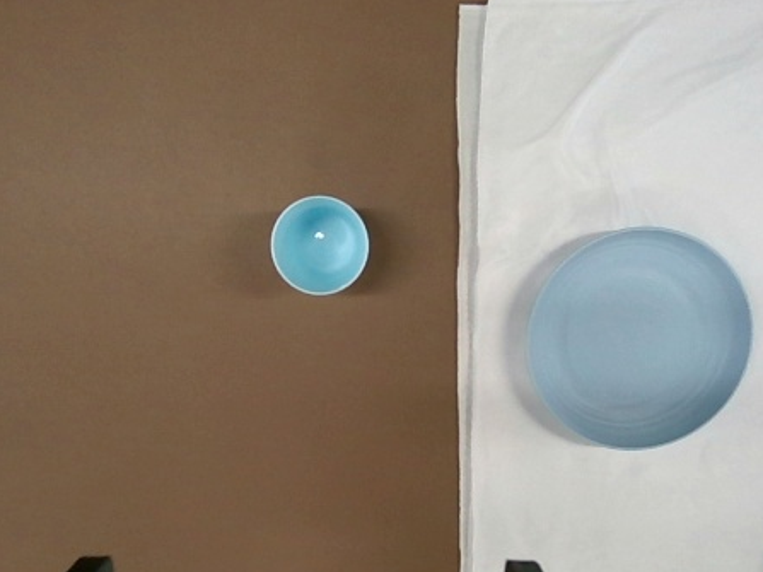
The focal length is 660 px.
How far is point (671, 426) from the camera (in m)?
0.602
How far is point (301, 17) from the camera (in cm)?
56.8
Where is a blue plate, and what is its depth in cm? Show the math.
Location: (639, 333)
Opposite edges: (559, 417), (719, 257)
Size in the image = √((719 - 559)² + (417 - 257)²) = 226 px
True size ≈ 20.0 cm
Depth = focal length · true size / size in the image = 660 · 20.0 / 226 = 58.4 cm
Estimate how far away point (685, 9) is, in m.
0.560
